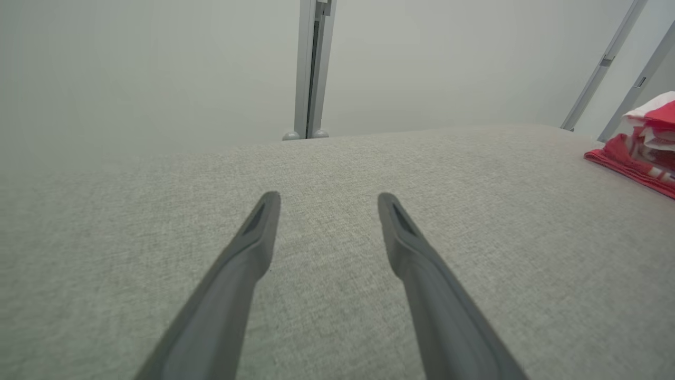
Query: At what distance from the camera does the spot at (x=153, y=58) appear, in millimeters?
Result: Around 396 millimeters
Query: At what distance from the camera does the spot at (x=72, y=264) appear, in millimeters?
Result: Around 112 millimeters
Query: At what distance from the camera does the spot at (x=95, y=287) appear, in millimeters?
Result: Around 104 millimeters
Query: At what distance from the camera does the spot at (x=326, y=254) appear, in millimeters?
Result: Around 131 millimeters
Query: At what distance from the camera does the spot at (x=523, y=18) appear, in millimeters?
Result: Around 642 millimeters
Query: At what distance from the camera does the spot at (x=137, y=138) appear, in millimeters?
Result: Around 448 millimeters
